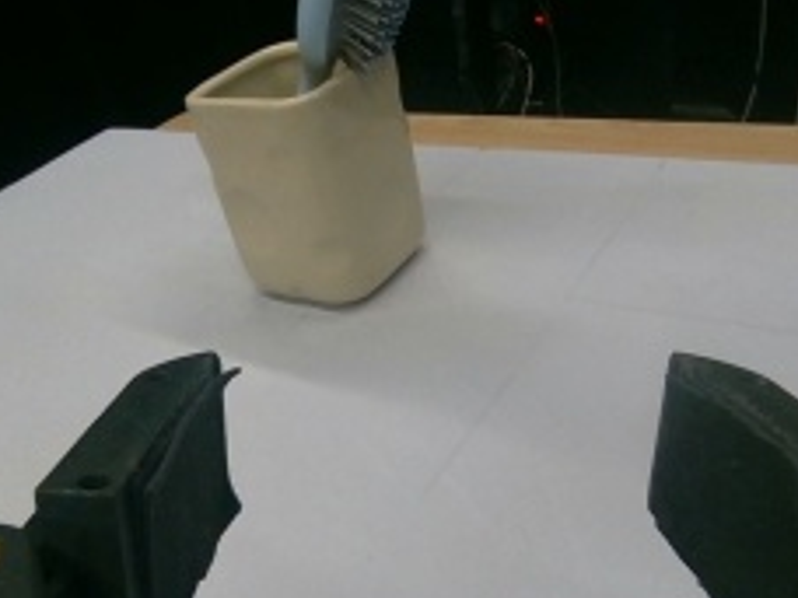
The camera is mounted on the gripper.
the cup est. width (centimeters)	9.6
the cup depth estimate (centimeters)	33.3
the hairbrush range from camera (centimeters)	30.7
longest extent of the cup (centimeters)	13.9
